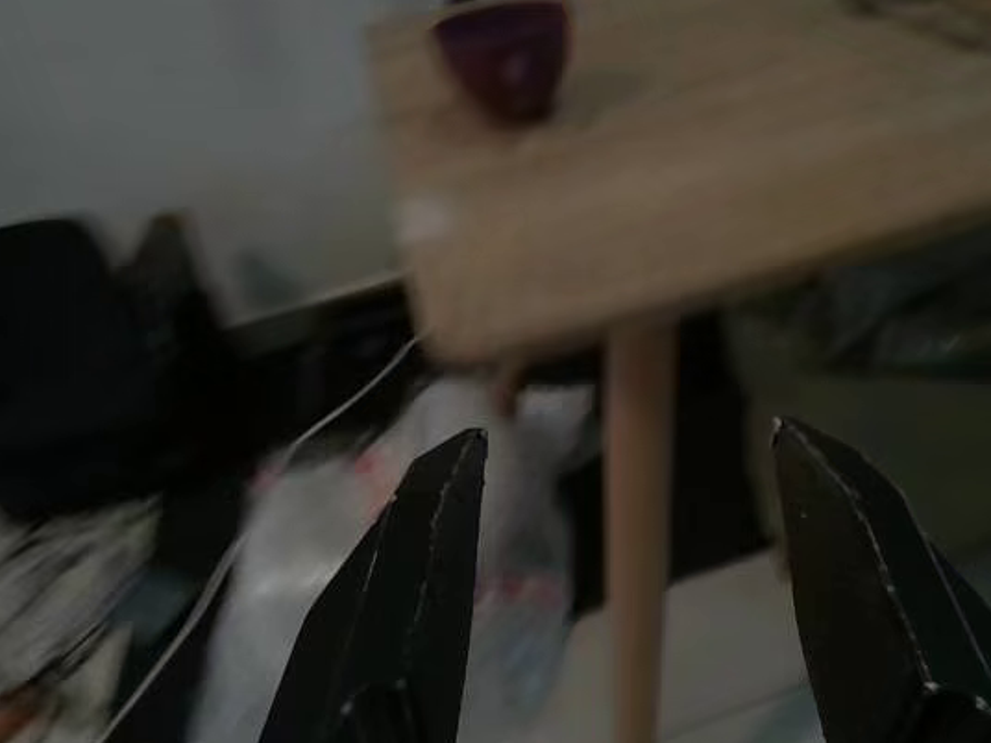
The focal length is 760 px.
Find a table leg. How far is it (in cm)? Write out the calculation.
Pixel: (636, 542)
Endpoints: (605, 557), (667, 559)
Apparent size = √((667 − 605)² + (559 − 557)²) = 62 px
True size ≈ 4.6 cm
Depth = focal length × true size ÷ apparent size = 760 × 4.6 ÷ 62 = 56.4 cm
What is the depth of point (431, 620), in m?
0.079
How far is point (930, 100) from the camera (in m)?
0.434
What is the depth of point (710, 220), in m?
0.362
